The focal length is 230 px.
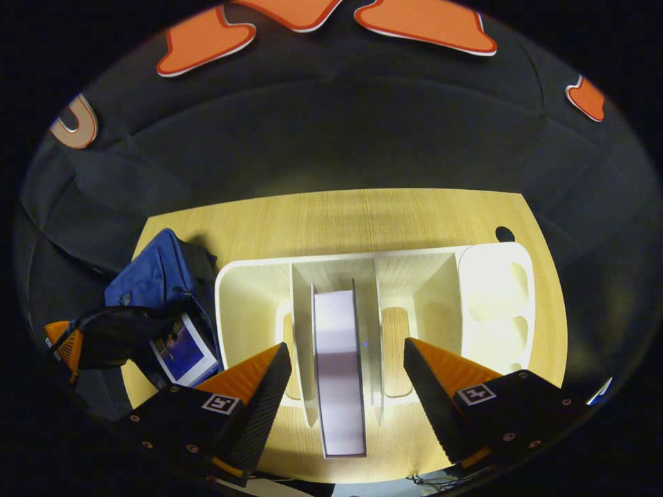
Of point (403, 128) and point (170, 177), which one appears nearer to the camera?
point (403, 128)

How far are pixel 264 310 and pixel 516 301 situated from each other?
33.3cm

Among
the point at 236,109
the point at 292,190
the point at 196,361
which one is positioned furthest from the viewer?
the point at 292,190

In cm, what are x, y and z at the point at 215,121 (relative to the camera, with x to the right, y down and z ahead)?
(-15.6, -19.6, 22.0)

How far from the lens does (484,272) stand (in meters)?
0.175

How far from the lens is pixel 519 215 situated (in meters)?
0.377

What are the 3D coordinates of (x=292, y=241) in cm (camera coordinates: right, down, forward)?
(-7.6, -1.6, 42.5)

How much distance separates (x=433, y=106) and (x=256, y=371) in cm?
32.7

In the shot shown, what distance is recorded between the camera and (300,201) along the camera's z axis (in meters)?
0.464

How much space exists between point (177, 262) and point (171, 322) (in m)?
0.125

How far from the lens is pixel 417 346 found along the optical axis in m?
0.121

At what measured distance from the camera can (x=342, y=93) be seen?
18.8 centimetres

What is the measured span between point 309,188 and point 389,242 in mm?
203

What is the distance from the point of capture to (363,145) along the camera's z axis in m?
0.292

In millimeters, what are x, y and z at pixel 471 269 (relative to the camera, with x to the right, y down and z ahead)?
(133, 22, 181)

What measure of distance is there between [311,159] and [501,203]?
0.436 m

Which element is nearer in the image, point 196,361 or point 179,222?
point 196,361

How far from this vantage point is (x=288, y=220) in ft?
1.470

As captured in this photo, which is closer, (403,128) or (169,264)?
(403,128)

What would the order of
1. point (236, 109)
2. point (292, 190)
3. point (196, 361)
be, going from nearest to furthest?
point (236, 109) < point (196, 361) < point (292, 190)

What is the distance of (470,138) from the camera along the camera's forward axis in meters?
0.236

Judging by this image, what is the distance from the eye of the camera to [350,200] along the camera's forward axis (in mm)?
447

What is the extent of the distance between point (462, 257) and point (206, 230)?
1.678 ft
